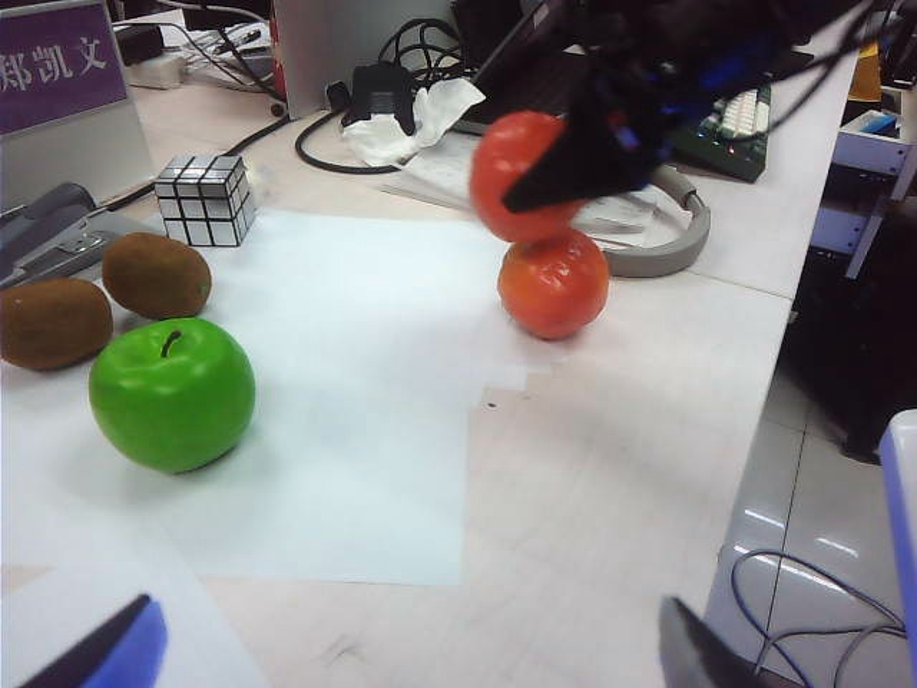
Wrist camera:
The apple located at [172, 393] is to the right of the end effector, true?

no

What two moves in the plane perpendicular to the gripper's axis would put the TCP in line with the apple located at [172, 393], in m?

Go 0.14 metres to the left and 0.10 metres down.

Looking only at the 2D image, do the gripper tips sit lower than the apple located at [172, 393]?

Yes.

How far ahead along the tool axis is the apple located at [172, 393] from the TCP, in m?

Close to 0.20 metres.

